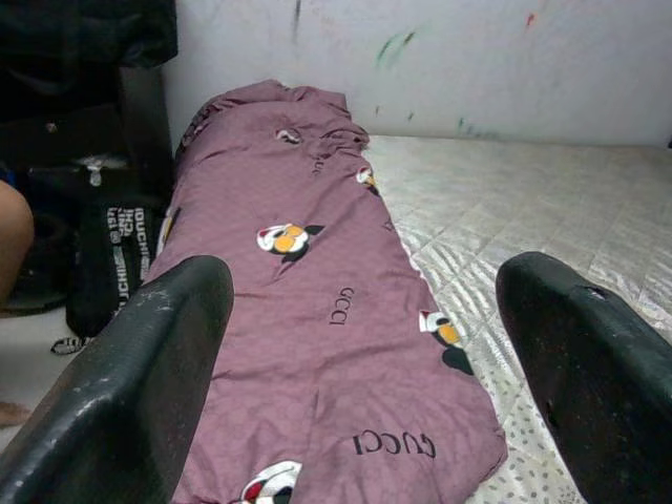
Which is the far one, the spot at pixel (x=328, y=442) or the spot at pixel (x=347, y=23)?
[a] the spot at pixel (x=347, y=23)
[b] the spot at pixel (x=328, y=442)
[a] the spot at pixel (x=347, y=23)

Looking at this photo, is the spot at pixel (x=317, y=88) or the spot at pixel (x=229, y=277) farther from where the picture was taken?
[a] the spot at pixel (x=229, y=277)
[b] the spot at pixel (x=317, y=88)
[b] the spot at pixel (x=317, y=88)

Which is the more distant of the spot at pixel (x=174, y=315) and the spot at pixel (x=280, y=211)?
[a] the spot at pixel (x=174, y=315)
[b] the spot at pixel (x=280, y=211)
[b] the spot at pixel (x=280, y=211)

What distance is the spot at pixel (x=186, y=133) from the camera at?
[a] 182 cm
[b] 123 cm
[b] 123 cm

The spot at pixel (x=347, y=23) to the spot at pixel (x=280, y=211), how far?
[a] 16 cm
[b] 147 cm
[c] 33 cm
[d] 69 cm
[d] 69 cm

